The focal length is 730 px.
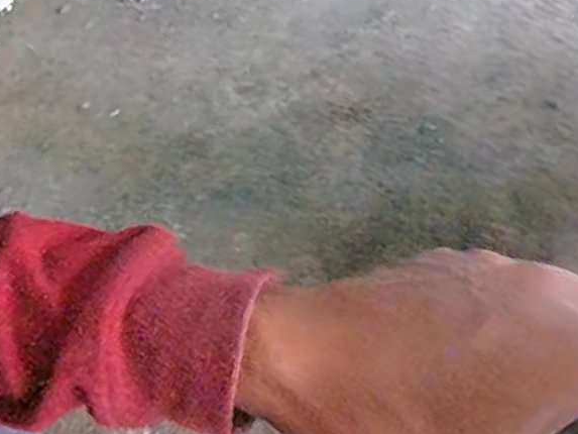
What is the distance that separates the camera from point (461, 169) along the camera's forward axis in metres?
0.77

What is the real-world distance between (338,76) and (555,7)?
0.27 m

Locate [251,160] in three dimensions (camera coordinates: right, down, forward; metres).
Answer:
(-0.041, -0.058, 0.771)

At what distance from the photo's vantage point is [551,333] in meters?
0.21

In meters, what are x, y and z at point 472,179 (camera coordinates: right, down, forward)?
(0.183, -0.037, 0.769)

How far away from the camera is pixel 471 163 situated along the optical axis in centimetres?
77.9

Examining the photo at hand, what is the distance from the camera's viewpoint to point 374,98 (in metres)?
0.81

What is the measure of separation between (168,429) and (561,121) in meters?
0.52

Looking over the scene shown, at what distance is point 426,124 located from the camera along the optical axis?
2.623 feet

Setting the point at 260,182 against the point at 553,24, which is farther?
the point at 553,24

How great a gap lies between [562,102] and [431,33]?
0.17 m

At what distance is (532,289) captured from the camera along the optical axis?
225mm

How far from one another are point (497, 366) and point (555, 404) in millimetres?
21

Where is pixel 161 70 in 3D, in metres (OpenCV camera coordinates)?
(-0.159, -0.181, 0.899)

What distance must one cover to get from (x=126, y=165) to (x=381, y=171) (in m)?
0.27

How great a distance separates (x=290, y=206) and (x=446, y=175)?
0.16 metres

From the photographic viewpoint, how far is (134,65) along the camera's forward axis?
878 mm

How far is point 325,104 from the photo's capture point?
818mm

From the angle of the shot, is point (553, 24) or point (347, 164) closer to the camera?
point (347, 164)

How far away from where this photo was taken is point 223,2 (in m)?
0.93

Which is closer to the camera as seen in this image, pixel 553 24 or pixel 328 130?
pixel 328 130
